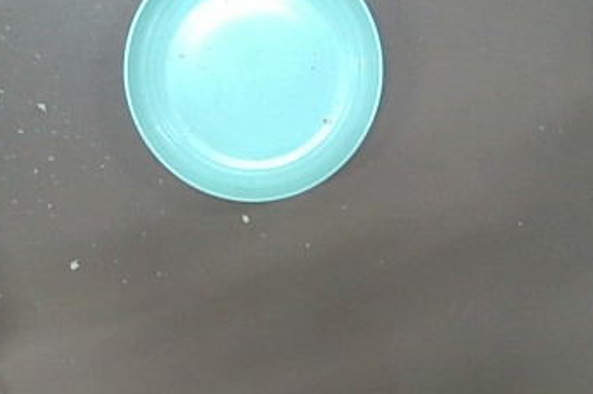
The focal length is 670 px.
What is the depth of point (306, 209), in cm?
56.3
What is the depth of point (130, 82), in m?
0.51
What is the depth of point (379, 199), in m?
0.56
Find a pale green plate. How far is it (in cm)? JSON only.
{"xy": [253, 68], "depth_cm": 52.6}
